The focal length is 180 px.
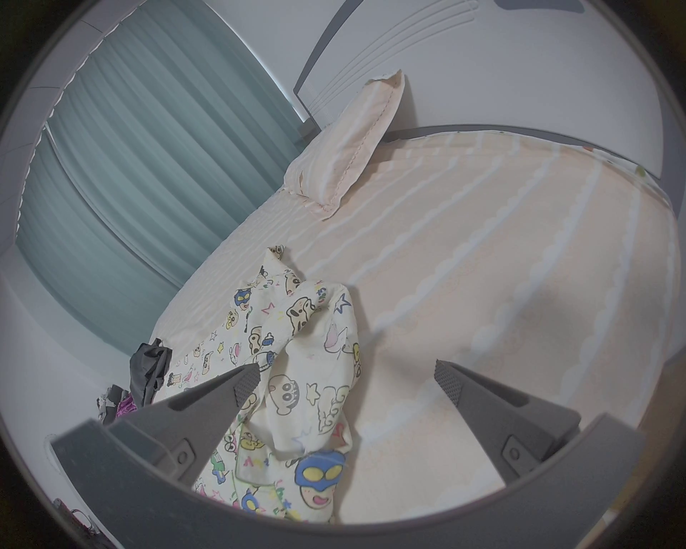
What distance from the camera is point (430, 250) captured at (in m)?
0.206

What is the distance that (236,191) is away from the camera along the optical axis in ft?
4.090

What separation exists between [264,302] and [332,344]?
0.145 metres

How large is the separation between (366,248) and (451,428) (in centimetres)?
23.1

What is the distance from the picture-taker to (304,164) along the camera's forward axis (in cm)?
59.0

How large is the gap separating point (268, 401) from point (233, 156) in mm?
1575

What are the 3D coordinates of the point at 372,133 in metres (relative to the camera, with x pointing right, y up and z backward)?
(0.073, 0.351, -0.387)

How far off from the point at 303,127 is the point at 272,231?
1.091 metres

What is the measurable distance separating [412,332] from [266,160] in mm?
1585

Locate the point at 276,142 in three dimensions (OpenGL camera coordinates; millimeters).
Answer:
(-523, 1038, -1204)

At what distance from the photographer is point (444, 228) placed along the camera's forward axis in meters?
0.213

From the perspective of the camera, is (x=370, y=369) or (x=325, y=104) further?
(x=325, y=104)

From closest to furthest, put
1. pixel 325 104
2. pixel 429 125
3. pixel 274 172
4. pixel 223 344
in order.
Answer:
pixel 223 344 < pixel 429 125 < pixel 325 104 < pixel 274 172

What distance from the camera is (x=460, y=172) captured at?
0.864 ft

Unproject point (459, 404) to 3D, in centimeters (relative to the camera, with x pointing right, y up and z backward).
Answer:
(5.1, -5.7, -6.3)

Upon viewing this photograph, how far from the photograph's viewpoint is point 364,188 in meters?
0.409

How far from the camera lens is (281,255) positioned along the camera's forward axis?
380mm

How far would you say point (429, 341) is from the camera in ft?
0.483

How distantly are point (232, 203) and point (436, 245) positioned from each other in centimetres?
154.6

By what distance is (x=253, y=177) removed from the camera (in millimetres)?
1258

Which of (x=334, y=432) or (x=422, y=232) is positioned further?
(x=422, y=232)

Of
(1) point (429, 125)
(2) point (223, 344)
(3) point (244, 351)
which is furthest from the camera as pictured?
(1) point (429, 125)

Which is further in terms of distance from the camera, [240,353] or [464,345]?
[240,353]
